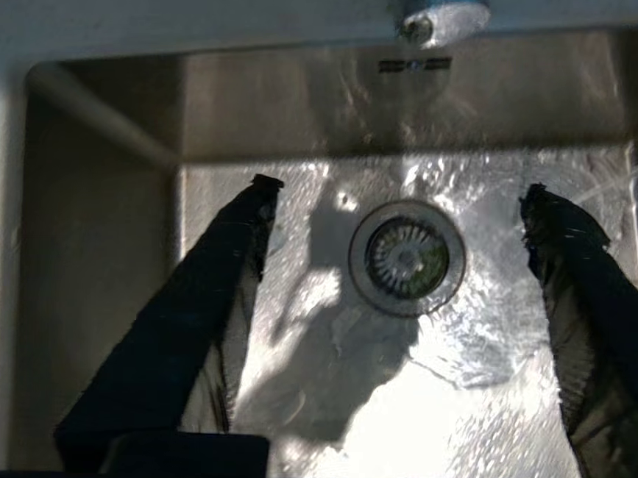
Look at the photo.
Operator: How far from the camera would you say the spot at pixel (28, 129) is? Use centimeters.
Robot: about 31.3 centimeters
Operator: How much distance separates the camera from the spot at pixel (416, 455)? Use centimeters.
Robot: about 46.6 centimeters
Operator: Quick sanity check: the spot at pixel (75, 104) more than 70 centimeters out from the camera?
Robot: no
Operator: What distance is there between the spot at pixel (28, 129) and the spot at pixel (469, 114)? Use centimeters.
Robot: about 32.2 centimeters
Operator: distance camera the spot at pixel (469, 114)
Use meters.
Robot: about 0.395 meters
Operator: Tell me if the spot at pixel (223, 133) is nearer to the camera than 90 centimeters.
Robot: yes
